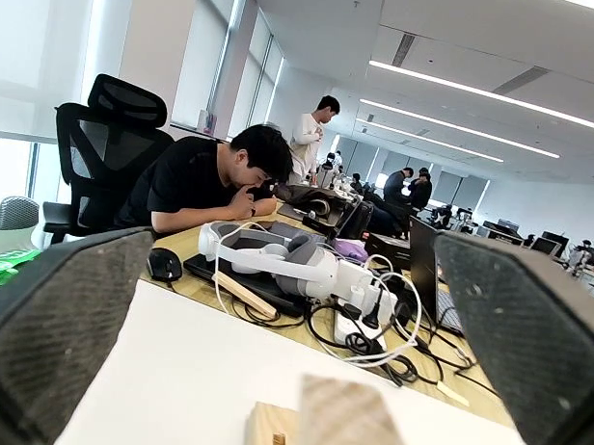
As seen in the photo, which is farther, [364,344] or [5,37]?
[5,37]

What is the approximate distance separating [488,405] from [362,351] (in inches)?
9.27

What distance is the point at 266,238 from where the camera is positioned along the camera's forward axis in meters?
0.722

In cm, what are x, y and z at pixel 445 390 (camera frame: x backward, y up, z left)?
(-49.1, -28.4, -25.1)

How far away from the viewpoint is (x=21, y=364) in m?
0.048

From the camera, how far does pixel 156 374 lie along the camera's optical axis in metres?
0.333

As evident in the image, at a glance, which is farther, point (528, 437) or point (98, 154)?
point (98, 154)

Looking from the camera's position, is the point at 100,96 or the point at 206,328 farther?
the point at 100,96

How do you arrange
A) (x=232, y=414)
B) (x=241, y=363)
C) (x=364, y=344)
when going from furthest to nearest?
(x=364, y=344), (x=241, y=363), (x=232, y=414)

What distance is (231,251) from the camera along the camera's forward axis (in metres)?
0.546

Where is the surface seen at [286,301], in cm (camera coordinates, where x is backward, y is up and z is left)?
(-55.9, -15.2, 2.0)

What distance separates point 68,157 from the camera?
3.563 ft

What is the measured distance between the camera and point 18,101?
1.226 m

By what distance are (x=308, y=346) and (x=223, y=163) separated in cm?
74.0

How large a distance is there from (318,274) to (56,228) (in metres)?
0.838

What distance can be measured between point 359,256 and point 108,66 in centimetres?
132.4

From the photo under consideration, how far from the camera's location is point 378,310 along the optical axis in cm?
57.7

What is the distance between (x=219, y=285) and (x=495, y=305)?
0.553 m

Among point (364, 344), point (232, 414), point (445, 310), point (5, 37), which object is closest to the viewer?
point (232, 414)

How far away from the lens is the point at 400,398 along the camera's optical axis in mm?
425

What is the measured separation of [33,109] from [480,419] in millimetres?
1863

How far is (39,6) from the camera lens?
115.5 centimetres

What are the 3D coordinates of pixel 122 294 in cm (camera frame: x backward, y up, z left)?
(-7.4, -1.8, 4.4)
